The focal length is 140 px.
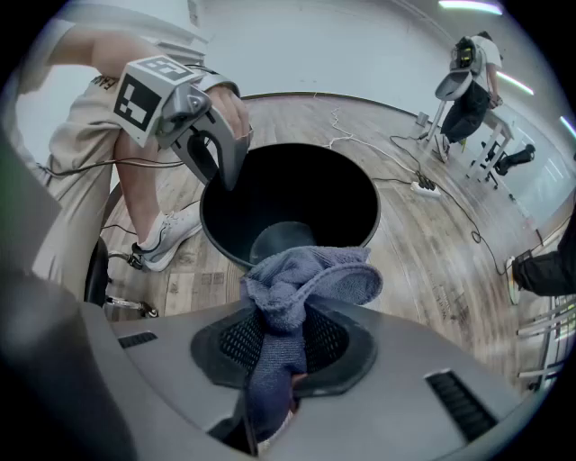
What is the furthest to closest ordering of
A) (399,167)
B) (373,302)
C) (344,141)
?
(344,141) → (399,167) → (373,302)

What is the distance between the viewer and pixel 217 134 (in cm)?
13.0

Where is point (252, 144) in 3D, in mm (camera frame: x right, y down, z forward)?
(-213, -514, 743)

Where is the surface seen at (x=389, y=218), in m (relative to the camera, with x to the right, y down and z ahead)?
(0.374, -0.037, 0.430)

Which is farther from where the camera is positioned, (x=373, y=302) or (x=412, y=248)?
(x=412, y=248)

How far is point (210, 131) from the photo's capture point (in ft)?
0.41

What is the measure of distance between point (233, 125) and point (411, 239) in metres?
0.59

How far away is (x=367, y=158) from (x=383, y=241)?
547mm

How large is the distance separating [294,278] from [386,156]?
99.4 centimetres

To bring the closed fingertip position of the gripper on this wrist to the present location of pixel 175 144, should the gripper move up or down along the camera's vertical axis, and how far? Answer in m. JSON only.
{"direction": "up", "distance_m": 0.165}

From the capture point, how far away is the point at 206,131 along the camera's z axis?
12.6 cm

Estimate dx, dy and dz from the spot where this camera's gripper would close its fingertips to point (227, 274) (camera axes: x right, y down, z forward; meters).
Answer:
(-0.157, 0.072, 0.237)

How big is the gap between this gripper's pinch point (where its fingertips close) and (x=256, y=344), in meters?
0.04

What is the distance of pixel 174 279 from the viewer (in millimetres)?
327

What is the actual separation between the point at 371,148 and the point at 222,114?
968mm

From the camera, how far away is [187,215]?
376mm

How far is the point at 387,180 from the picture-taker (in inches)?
21.59

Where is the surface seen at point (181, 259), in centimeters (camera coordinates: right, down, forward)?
(-33.7, 10.0, 36.3)

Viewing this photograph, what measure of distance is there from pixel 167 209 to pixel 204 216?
54.8 cm

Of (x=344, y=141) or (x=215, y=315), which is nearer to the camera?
(x=215, y=315)

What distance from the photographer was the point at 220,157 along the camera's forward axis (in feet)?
0.50

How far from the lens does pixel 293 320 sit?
0.266 feet

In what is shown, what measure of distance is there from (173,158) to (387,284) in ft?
4.46

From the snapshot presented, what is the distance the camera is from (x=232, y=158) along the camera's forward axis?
153 millimetres

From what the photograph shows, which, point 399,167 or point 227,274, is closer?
point 227,274

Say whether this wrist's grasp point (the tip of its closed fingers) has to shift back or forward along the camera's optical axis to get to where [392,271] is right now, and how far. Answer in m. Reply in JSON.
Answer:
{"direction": "forward", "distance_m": 0.222}

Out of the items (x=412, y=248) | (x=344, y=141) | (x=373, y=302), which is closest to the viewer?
(x=373, y=302)
